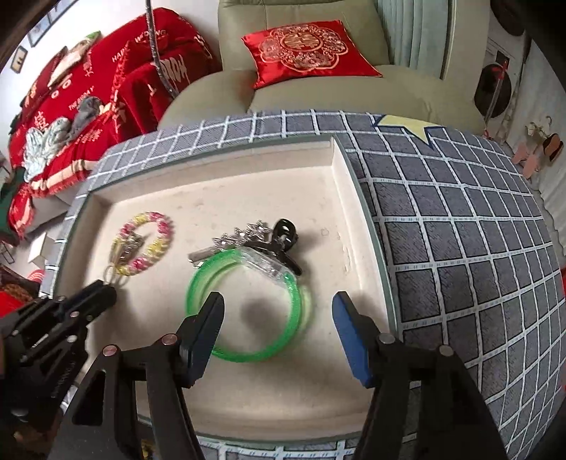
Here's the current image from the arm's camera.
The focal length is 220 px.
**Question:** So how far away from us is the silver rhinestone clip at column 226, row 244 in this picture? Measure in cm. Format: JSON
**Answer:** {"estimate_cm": 15.6}

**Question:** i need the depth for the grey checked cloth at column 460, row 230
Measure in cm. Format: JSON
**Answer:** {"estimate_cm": 14.7}

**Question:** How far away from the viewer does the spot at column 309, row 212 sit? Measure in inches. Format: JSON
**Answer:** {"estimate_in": 6.8}

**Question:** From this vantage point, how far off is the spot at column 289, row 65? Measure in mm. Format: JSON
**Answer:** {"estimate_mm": 506}

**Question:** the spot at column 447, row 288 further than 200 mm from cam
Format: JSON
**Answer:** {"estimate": false}

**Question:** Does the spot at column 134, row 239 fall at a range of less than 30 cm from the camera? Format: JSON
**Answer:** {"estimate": true}

